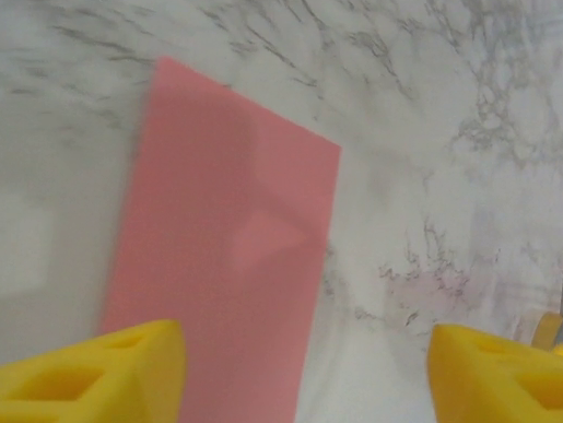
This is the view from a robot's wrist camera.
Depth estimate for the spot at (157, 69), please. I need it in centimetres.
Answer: Roughly 13.8 centimeters.
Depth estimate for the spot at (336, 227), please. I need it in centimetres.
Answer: Roughly 20.6 centimeters.
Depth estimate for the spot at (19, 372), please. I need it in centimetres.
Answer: Roughly 7.0 centimeters.
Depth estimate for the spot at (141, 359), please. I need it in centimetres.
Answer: Roughly 7.4 centimeters.
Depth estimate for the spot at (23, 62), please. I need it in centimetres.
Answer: Roughly 11.2 centimeters.
